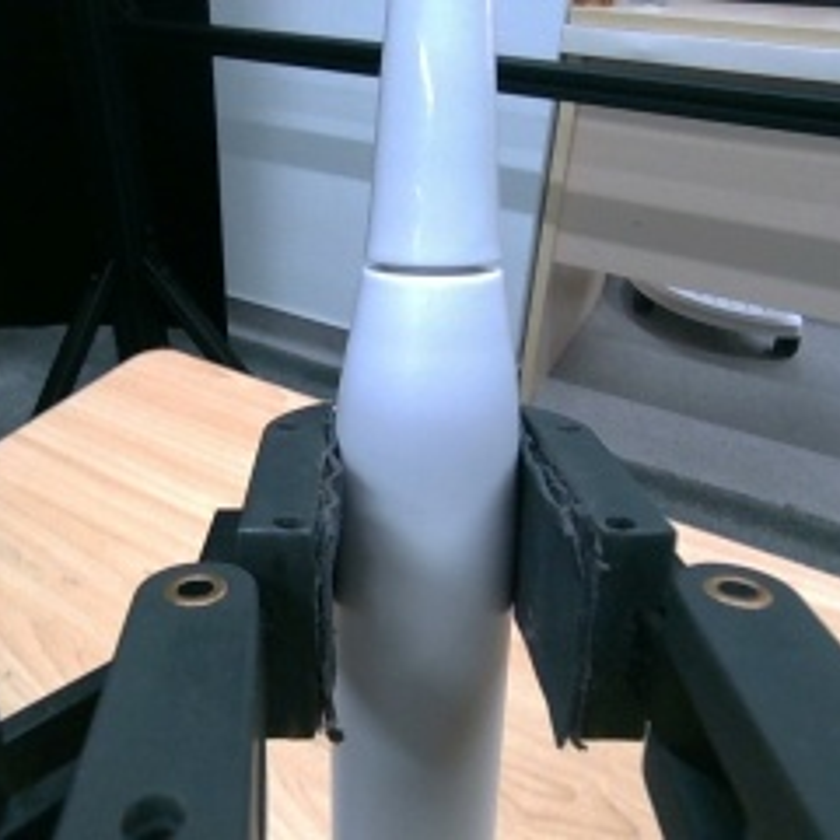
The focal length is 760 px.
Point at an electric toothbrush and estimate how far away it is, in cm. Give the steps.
Location: (425, 509)
Endpoints: (337, 418), (519, 421)
Apparent span = sqrt((519 - 337)**2 + (421 - 418)**2) = 182 px
Real span ~ 2.2 cm
Depth = focal length * real span / apparent span = 760 * 2.2 / 182 = 9.2 cm
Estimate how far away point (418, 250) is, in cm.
8.6
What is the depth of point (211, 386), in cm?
54.7
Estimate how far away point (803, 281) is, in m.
1.208
